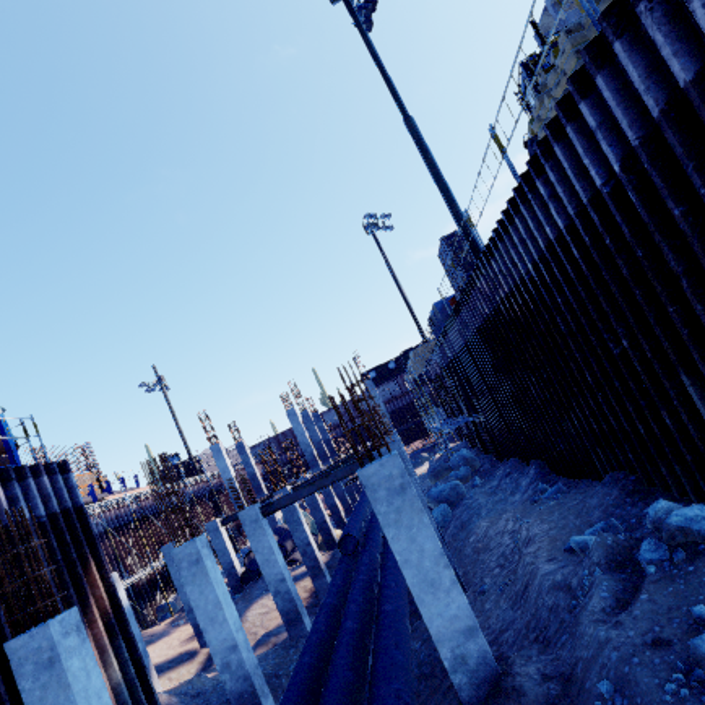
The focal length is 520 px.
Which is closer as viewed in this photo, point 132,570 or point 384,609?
point 384,609

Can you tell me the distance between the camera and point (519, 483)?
17.1 metres

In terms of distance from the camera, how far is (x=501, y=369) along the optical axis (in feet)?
52.2

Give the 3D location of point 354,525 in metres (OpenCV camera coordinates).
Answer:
(0.22, 6.18, 18.69)

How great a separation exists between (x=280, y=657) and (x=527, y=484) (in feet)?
28.9

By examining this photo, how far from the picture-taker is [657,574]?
19.4ft

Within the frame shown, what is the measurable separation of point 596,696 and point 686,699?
1038mm

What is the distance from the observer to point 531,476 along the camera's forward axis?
16.0m

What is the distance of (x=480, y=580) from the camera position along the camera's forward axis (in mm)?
11353

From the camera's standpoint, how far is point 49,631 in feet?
23.6

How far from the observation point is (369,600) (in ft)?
39.7

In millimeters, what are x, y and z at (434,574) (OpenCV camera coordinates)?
(1131, 2936, 6831)

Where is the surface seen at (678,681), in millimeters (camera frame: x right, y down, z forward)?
(2974, 2985, 4467)

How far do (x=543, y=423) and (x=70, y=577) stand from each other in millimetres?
12247

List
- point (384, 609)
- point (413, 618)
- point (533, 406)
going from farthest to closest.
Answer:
point (413, 618), point (533, 406), point (384, 609)

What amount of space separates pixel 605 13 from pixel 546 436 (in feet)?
36.7

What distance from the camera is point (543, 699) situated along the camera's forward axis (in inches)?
232

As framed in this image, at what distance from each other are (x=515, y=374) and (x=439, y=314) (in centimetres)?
1211

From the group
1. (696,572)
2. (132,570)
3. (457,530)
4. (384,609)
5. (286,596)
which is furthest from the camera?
(132,570)

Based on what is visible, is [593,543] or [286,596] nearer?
[593,543]

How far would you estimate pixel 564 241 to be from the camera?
322 inches

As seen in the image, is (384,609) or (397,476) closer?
(397,476)

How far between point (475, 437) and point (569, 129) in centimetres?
2302
